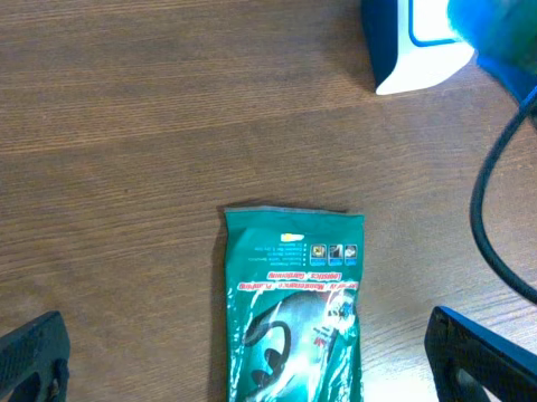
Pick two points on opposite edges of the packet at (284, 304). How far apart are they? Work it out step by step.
Real span: about 12.4 cm
Opposite edges: (227, 304), (355, 304)
Span in the image = 355 - 227 = 128 px
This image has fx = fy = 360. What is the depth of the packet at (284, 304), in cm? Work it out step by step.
Distance from the camera = focal length * real span / span in the image = 360 * 12.4 / 128 = 34.9 cm
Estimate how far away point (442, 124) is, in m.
0.410
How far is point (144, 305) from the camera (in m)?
0.323
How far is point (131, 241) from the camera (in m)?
0.324
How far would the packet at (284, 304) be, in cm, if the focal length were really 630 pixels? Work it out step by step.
Distance from the camera = focal length * real span / span in the image = 630 * 12.4 / 128 = 61.0 cm
